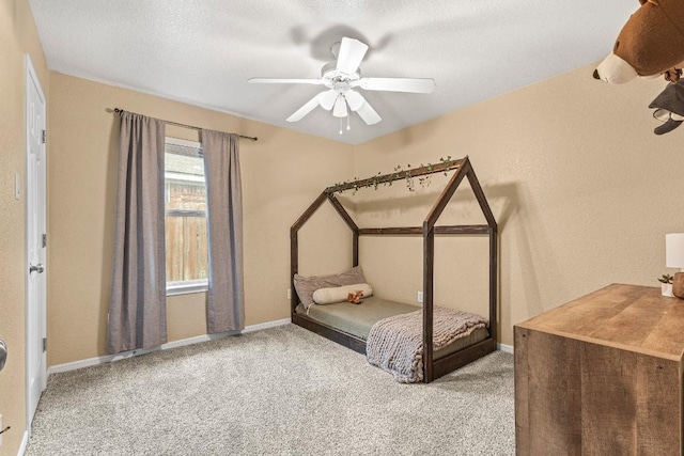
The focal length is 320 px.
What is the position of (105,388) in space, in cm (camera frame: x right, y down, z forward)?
(-177, 120, 238)

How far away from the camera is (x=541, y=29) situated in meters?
2.13

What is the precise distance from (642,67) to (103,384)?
11.7ft

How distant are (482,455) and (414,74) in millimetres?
2720

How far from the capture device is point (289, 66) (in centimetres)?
261

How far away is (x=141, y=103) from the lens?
307 centimetres

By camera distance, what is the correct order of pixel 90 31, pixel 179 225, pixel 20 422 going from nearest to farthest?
pixel 20 422 < pixel 90 31 < pixel 179 225

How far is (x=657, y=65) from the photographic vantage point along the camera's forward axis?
39.3 inches

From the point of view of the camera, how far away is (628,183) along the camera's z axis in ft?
7.88

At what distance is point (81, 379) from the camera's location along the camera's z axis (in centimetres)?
252

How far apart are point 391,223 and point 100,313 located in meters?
3.22

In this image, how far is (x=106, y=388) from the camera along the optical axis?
2385 millimetres

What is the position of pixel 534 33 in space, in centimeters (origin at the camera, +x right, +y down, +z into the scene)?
(132, -133, 218)

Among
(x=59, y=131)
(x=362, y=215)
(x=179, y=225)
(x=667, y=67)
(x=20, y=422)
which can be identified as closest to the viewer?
(x=667, y=67)

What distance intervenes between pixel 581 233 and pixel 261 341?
3164 millimetres

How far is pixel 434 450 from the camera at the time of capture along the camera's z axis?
5.57 feet

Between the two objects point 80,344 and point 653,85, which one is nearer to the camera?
point 653,85

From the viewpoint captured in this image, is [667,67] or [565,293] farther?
[565,293]

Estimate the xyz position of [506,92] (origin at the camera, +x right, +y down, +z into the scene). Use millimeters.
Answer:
(1578, -1305, 3061)

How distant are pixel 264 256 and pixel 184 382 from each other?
165cm

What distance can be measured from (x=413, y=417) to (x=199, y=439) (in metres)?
1.27

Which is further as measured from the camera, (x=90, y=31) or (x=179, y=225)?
(x=179, y=225)

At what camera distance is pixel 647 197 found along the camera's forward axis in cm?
232
